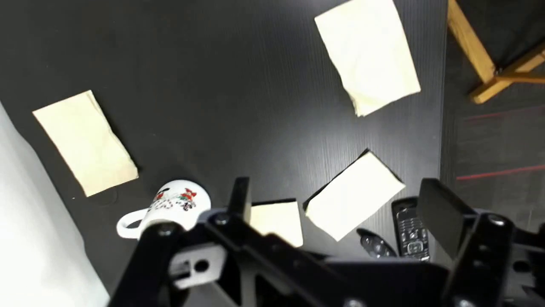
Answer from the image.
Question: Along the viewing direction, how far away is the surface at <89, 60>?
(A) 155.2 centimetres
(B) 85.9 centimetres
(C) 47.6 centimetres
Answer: C

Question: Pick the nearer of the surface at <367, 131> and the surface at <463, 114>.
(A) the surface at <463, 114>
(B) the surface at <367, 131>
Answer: B

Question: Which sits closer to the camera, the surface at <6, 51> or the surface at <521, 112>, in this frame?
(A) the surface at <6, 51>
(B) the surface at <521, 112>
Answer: A

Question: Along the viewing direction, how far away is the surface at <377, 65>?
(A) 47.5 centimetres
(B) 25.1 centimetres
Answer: A

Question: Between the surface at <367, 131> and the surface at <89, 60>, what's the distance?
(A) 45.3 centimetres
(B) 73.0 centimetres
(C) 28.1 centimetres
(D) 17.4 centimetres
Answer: A

